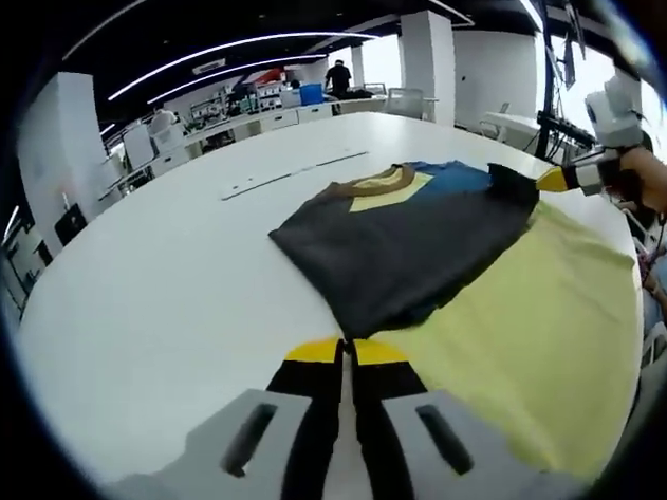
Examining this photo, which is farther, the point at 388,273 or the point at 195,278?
the point at 195,278

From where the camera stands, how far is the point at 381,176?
316 millimetres

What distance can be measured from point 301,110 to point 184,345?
2.43 metres

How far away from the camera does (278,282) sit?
0.594 feet

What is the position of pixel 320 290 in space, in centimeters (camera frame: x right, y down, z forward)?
(-1.0, 3.0, 16.7)

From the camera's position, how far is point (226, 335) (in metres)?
0.14

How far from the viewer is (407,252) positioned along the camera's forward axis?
181 millimetres

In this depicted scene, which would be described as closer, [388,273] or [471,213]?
[388,273]

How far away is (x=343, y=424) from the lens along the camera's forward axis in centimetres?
9.3

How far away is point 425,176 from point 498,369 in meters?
0.28

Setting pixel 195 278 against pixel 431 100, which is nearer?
pixel 195 278

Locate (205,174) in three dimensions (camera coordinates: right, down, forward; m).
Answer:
(-0.332, -0.191, 0.485)

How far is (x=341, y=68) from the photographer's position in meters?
3.50

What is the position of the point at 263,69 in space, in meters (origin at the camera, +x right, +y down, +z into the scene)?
(-2.145, -5.317, 4.751)

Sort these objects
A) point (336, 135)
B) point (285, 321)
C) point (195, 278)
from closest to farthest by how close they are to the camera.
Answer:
point (285, 321), point (195, 278), point (336, 135)

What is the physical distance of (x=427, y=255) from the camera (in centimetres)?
17.6

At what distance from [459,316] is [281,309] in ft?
0.42

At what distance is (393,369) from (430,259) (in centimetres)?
11.4

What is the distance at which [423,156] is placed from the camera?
14.87 inches

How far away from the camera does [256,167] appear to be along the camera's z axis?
1.429 ft

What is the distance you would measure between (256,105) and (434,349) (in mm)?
6148

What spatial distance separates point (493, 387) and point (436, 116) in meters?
4.74

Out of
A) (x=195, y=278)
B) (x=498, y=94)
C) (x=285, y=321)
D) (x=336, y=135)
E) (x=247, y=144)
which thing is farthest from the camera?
(x=498, y=94)
